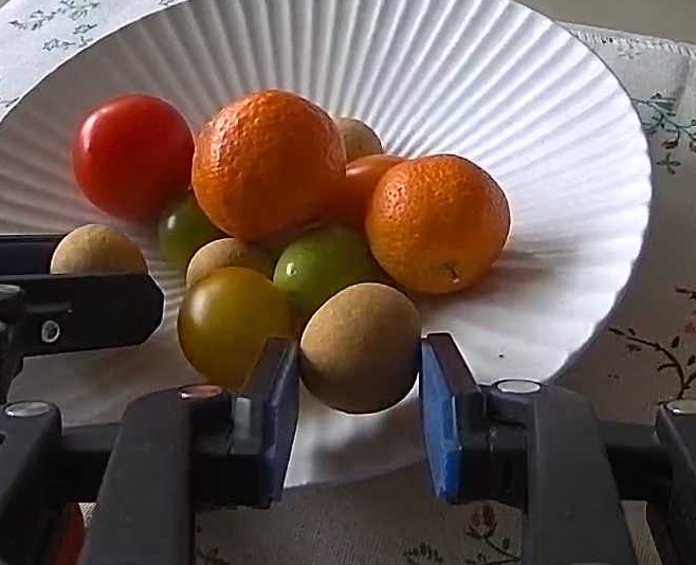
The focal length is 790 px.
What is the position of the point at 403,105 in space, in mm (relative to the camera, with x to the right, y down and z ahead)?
(19, -60, 261)

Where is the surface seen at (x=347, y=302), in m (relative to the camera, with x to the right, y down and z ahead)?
(0.000, 0.003, 0.139)

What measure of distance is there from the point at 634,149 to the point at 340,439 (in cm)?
11.2

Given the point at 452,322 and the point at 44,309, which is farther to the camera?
the point at 452,322

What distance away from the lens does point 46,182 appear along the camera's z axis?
0.241m

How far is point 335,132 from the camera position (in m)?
0.200

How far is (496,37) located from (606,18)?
73.0cm

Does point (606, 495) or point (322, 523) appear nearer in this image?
point (606, 495)

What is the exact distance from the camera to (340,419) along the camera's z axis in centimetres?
16.9

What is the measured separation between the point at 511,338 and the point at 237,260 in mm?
73

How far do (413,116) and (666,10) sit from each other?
0.788m

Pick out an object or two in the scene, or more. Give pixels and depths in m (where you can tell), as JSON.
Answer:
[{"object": "white ribbed bowl", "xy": [417, 46], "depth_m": 0.267}, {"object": "red fruit", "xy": [61, 556]}]

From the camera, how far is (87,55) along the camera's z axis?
0.267 m

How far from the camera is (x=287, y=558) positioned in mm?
183

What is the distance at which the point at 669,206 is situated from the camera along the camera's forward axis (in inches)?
9.35

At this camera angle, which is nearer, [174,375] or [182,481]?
[182,481]

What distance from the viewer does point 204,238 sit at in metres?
0.221

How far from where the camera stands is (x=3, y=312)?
0.468ft
